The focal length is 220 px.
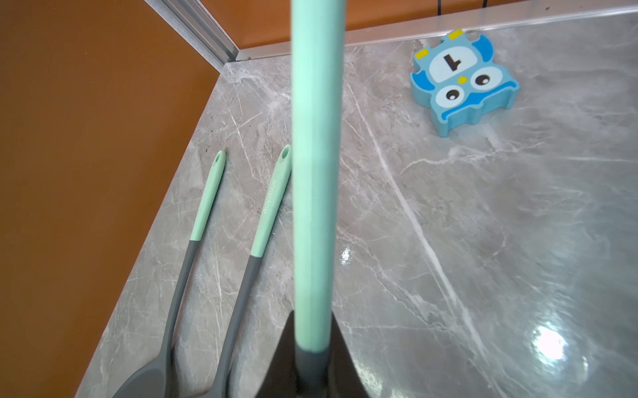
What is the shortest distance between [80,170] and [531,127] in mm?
473

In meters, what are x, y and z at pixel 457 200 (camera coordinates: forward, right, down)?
(0.155, 0.101, 0.003)

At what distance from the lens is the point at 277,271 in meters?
0.207

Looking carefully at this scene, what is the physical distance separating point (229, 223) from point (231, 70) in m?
0.234

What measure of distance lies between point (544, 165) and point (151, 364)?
38.4cm

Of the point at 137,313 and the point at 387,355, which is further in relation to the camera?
the point at 137,313

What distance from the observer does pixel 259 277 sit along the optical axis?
0.214 m

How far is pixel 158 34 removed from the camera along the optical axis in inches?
12.91

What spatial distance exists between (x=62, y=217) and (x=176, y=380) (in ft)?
0.812

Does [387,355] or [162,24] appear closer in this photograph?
[387,355]

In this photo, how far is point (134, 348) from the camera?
0.883 ft

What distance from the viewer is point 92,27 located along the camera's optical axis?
0.900 ft

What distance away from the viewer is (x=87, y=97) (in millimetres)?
283

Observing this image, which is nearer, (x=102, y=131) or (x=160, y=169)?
(x=102, y=131)

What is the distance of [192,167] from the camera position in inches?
12.63

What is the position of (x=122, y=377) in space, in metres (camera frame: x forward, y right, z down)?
(0.264, -0.225, 0.203)

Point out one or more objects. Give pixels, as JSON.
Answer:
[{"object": "spatula", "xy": [315, 172]}]

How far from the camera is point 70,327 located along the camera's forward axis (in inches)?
12.54
